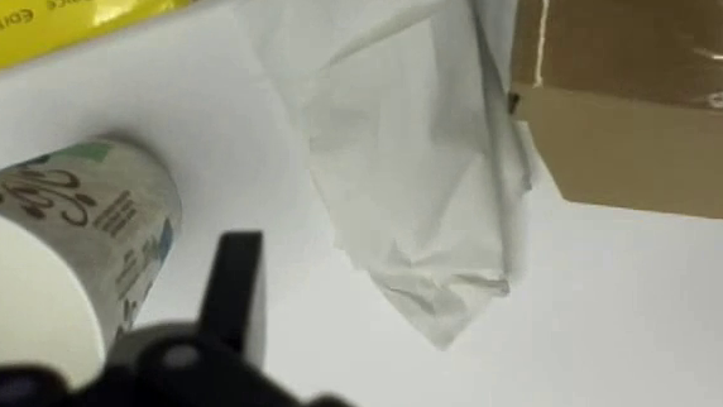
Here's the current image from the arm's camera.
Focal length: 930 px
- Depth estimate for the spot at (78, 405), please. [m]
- The spot at (78, 405) sits about 0.114 metres away.
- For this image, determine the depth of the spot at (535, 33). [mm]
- That's 301 millimetres.
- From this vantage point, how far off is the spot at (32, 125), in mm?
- Somewhere near 383 millimetres.
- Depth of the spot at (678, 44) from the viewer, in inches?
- The depth is 11.3 inches.
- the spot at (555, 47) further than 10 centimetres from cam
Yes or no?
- yes
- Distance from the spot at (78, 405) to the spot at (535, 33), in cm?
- The distance is about 22.3 centimetres.
